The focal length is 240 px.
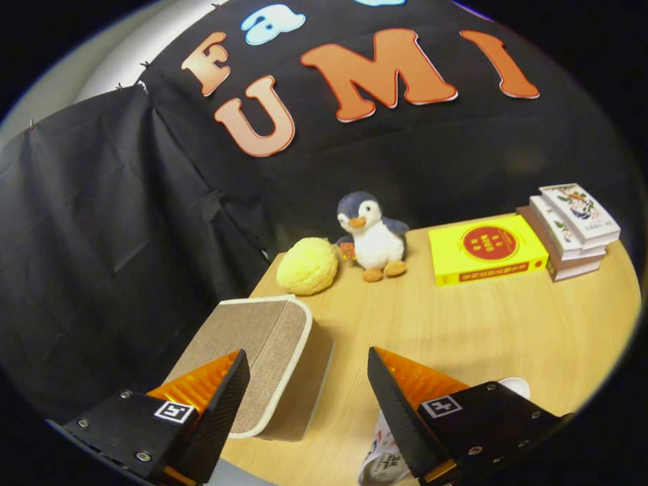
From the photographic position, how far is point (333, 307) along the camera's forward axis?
0.53 metres

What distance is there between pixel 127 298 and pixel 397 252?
931mm

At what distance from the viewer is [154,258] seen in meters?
0.77

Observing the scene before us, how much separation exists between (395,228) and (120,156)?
1079 millimetres

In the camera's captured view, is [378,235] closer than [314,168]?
Yes

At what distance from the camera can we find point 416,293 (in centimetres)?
47.2

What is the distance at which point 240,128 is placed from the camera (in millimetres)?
746

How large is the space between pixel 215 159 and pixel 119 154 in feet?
1.48

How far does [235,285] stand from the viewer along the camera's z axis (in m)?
1.06

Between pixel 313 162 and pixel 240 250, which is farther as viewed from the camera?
pixel 240 250

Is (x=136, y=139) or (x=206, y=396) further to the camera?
(x=136, y=139)

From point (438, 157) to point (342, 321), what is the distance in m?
0.57

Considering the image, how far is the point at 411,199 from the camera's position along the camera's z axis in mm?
711

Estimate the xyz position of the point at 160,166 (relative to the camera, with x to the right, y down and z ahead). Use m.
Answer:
(-0.712, -0.409, 0.823)

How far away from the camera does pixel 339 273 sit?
0.64 metres

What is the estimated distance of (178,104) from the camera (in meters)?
0.72

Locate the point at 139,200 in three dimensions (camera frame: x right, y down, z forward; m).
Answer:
(-0.732, -0.213, 0.731)
